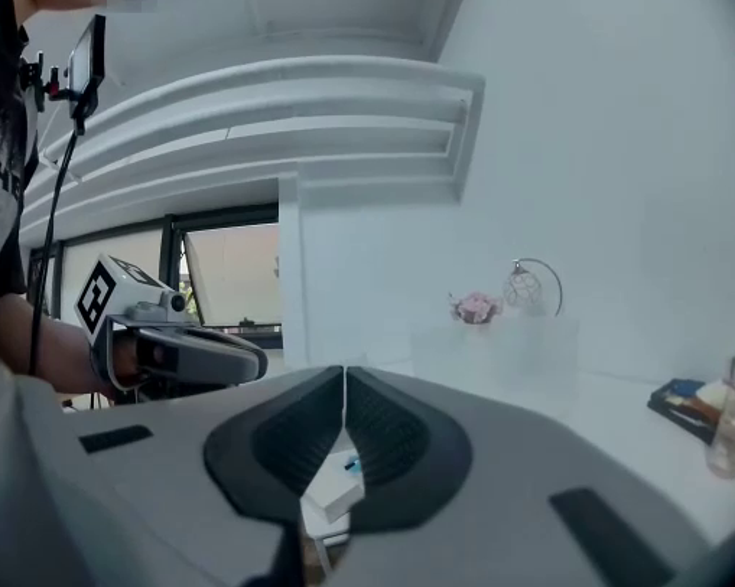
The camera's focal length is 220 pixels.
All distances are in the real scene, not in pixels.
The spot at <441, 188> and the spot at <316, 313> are 1007 mm apart.
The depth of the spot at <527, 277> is 656 mm.
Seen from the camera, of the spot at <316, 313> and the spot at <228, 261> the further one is the spot at <228, 261>.
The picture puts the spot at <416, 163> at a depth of 1175 mm.
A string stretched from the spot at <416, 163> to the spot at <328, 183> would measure 557 mm.
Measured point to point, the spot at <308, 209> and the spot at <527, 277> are 1026 mm apart.
